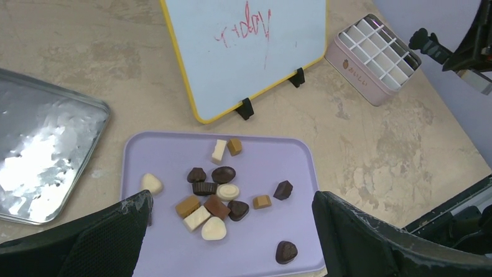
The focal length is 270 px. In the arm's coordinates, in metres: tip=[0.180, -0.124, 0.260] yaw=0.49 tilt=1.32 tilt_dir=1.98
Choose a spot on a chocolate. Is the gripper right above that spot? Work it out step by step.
Chocolate: pixel (223, 173)
Spot straight below the gripper: (191, 250)
Error right in the image: about 0.034 m
Error up in the image: about 0.106 m
Image right, in the arm's axes = (cos(yaw), sin(yaw)) = (cos(0.49), sin(0.49)) = (0.882, 0.471)
Image up, in the arm's axes = (-sin(yaw), cos(yaw)) = (-0.471, 0.882)
Move = error right * image right + error up * image up = 0.034 * (0.882, 0.471) + 0.106 * (-0.471, 0.882) = (-0.020, 0.110) m
Target = tip + move = (0.180, -0.124) + (-0.020, 0.110) = (0.160, -0.014) m
Length of the move = sqrt((-0.020)^2 + 0.110^2) = 0.112 m
Lined up (within 0.02 m)? 0.112 >= 0.02, so no
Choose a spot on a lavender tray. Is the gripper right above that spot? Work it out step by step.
Lavender tray: pixel (185, 262)
Spot straight below the gripper: (191, 250)
Error right in the image: about -0.007 m
Error up in the image: about -0.015 m
Image right, in the arm's axes = (cos(yaw), sin(yaw)) = (cos(0.49), sin(0.49)) = (0.882, 0.471)
Image up, in the arm's axes = (-sin(yaw), cos(yaw)) = (-0.471, 0.882)
Move = error right * image right + error up * image up = -0.007 * (0.882, 0.471) + (-0.015) * (-0.471, 0.882) = (0.001, -0.017) m
Target = tip + move = (0.180, -0.124) + (0.001, -0.017) = (0.181, -0.141) m
Length of the move = sqrt(0.001^2 + (-0.017)^2) = 0.017 m
Lined up (within 0.02 m)? 0.017 < 0.02, so yes
